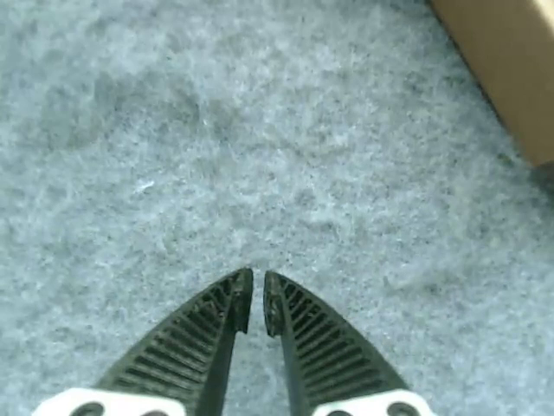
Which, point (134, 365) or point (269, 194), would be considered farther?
point (269, 194)

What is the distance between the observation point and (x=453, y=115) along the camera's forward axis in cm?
14.3

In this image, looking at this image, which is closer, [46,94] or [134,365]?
[134,365]

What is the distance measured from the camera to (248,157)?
0.474ft

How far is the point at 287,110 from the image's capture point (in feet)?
0.479

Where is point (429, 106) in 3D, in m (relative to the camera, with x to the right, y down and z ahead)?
(0.052, -0.038, 0.144)

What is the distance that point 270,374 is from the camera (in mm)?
133

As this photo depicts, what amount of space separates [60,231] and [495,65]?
16.3cm

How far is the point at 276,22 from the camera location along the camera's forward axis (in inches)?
5.98

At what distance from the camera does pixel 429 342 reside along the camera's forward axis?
132mm

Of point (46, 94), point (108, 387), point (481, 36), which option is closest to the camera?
point (108, 387)

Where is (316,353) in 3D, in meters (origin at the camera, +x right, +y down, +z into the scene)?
(0.007, 0.034, 0.091)

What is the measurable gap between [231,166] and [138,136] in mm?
38

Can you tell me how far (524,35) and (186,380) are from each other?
131mm

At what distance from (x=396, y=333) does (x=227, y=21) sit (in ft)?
0.433

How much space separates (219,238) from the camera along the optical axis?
0.461 feet

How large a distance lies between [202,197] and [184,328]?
0.057 metres

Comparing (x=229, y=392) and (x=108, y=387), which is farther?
(x=229, y=392)

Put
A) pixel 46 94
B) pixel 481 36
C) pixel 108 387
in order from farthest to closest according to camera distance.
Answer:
pixel 46 94
pixel 481 36
pixel 108 387

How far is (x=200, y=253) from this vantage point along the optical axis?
0.460 feet

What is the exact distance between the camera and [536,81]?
0.119 m

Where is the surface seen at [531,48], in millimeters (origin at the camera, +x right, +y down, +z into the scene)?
(72, -47, 115)

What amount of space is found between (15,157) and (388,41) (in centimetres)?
14.8
